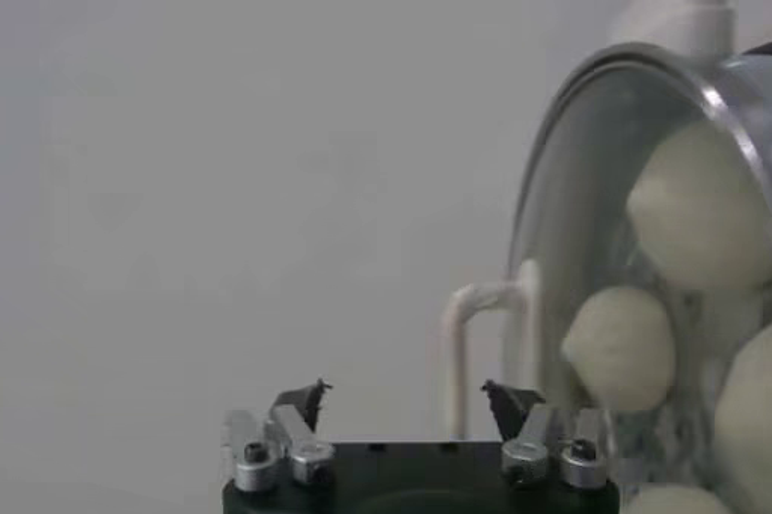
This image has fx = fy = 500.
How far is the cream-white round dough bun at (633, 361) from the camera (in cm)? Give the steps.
Physical size: about 6.6 cm
Opposite edges: (590, 297), (661, 401)
Size in pixels = sqrt((661 - 590)^2 + (401 - 297)^2) = 126 px
Distance = focal length * physical size / size in pixels = 500 * 6.6 / 126 = 26.2 cm
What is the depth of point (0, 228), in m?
0.510
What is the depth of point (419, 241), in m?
0.511
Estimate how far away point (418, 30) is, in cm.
51.1
